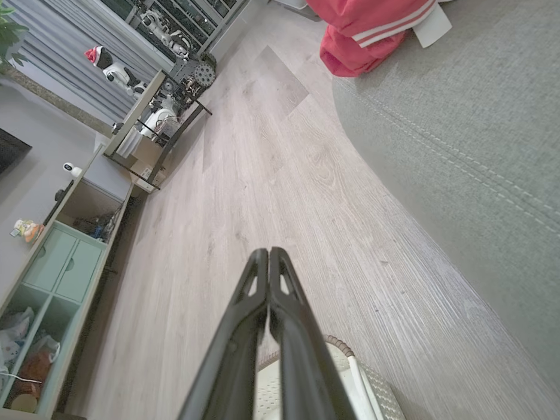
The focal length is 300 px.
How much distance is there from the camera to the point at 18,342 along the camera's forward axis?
1284 millimetres

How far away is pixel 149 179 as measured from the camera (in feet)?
7.589

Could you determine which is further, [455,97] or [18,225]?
[18,225]

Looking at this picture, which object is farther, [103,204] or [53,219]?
[103,204]

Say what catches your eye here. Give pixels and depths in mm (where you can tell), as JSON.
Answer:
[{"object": "low cabinet", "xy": [45, 282], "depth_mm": 1444}, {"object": "rack", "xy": [165, 96]}]

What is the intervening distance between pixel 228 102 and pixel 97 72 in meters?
2.209

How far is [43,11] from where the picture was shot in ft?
9.923

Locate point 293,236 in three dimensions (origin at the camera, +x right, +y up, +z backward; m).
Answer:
(0.039, -0.077, -0.873)

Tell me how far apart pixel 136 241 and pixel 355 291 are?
1.864m

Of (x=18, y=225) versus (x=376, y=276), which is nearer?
(x=376, y=276)

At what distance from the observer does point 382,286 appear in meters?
0.599

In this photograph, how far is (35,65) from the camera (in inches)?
123.81

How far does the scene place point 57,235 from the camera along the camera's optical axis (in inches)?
64.71

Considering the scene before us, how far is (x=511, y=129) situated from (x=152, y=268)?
163.6 centimetres

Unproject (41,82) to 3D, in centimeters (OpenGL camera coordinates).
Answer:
(-243.1, 130.5, -288.8)

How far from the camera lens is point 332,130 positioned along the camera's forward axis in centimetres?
101.8

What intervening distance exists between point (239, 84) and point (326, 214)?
1787mm

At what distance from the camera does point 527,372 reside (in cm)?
39.2
